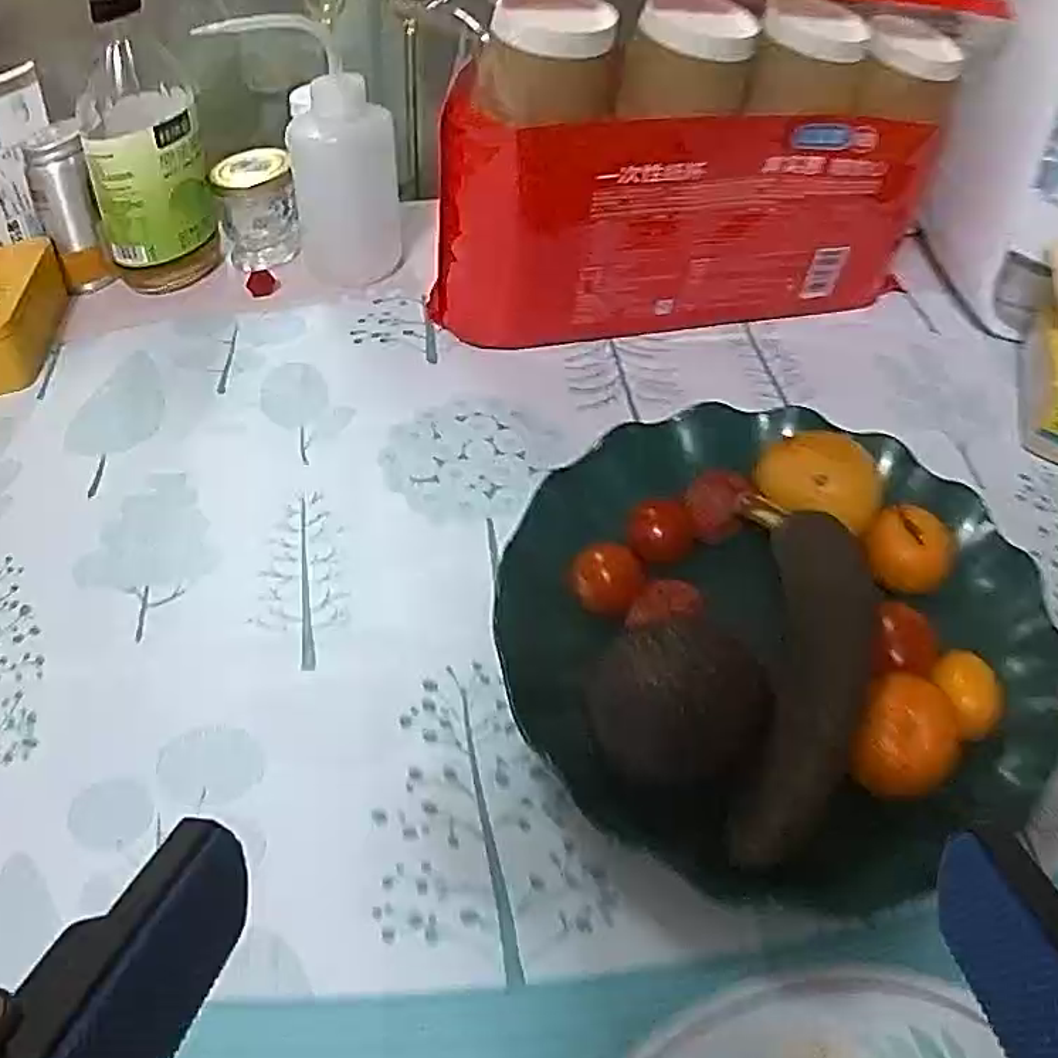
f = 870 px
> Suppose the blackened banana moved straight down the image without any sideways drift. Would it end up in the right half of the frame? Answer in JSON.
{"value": "yes"}
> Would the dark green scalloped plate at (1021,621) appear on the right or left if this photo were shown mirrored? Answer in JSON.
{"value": "left"}
